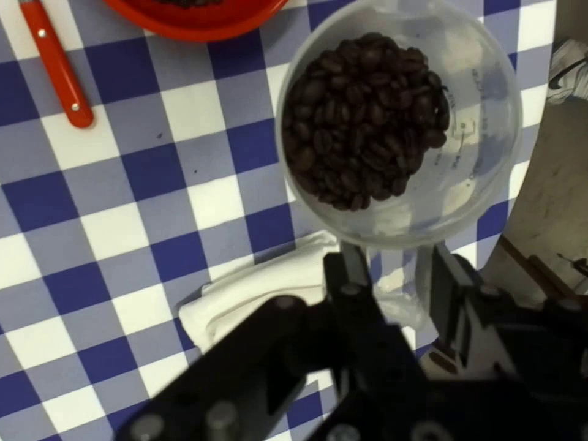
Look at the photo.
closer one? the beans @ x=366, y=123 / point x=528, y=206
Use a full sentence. In the comparison between the beans @ x=366, y=123 and point x=528, y=206, the closer to the camera is the beans @ x=366, y=123.
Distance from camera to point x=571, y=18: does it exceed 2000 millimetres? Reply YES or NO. NO
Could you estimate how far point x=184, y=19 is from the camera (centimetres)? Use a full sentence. Point x=184, y=19 has a depth from the camera of 31.8 centimetres.
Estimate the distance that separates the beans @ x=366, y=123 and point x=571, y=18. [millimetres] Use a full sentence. The estimated distance from point x=571, y=18 to the beans @ x=366, y=123 is 1508 millimetres.
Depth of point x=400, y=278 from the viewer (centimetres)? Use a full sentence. Point x=400, y=278 is at a depth of 49.8 centimetres.
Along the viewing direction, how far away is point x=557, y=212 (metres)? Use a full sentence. In this image, the depth of point x=557, y=212 is roughly 1.732 metres.
